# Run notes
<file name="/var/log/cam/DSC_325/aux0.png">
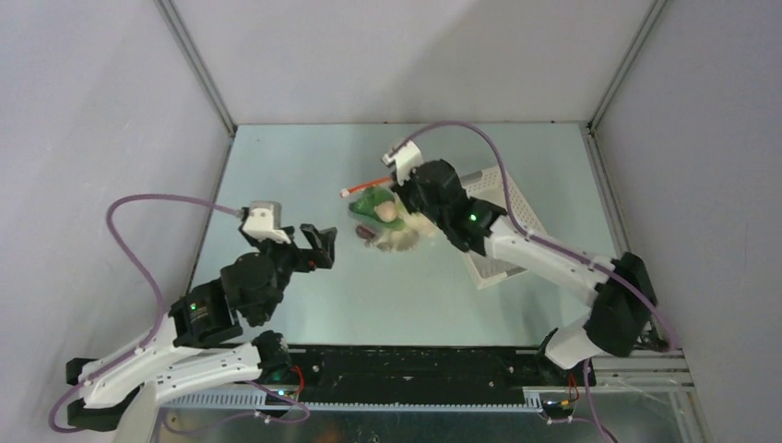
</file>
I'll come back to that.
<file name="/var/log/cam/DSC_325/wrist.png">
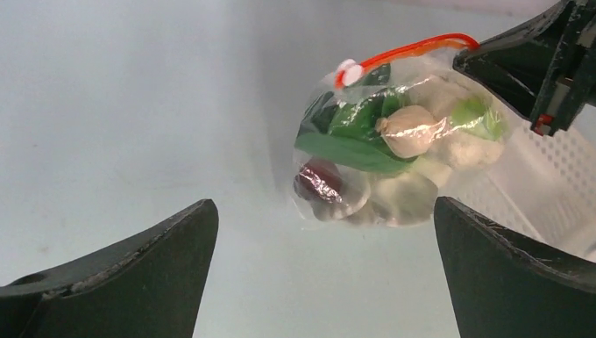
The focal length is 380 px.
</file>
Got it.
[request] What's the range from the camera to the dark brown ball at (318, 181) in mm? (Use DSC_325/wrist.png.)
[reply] 384
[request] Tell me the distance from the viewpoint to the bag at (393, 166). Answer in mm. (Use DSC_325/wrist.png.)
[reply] 346
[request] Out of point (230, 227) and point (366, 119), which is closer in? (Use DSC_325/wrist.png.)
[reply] point (366, 119)
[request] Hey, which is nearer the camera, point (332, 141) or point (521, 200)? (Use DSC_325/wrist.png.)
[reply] point (332, 141)
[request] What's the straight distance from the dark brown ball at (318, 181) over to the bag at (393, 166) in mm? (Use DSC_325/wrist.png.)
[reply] 79
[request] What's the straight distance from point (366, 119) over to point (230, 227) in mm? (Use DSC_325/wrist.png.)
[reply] 218
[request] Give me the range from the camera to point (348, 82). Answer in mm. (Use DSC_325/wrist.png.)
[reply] 302
